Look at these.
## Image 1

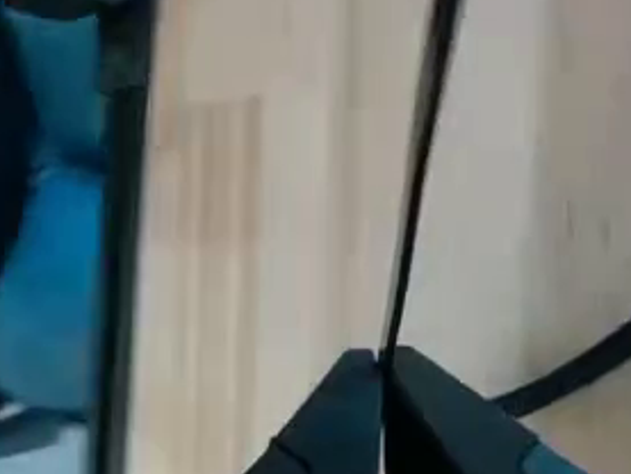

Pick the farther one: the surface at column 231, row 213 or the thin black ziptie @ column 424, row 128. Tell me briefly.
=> Farther: the surface at column 231, row 213
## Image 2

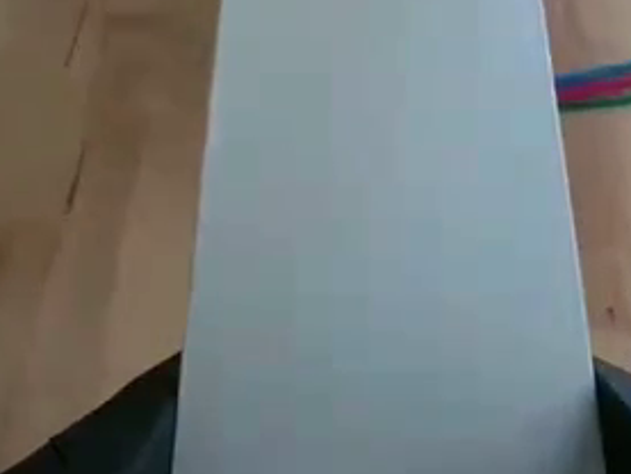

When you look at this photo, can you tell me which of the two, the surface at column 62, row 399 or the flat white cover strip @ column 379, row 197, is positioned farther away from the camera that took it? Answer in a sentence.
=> The surface at column 62, row 399 is more distant.
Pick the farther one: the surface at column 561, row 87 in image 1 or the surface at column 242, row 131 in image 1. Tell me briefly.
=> Looks like the surface at column 242, row 131 in image 1.
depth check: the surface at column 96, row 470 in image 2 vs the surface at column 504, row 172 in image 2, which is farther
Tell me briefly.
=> Farther: the surface at column 504, row 172 in image 2
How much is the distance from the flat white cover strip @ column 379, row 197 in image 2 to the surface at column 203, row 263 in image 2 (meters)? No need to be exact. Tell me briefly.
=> About 0.02 m, straight-line.
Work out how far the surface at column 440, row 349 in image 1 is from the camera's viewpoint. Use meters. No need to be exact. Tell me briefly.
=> Somewhere near 0.12 m.
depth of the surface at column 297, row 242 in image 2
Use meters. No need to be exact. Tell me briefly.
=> Close to 0.09 m.
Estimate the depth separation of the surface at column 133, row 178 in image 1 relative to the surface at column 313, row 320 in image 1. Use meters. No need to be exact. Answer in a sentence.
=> I'd say 0.05 m.
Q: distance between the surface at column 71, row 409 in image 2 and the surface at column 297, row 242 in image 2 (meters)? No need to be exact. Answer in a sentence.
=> My estimate is 0.08 m.
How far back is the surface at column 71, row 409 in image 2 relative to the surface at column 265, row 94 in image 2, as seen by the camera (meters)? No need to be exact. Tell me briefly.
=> Estimated 0.04 m.
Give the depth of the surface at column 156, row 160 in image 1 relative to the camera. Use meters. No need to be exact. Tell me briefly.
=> About 0.17 m from the camera.
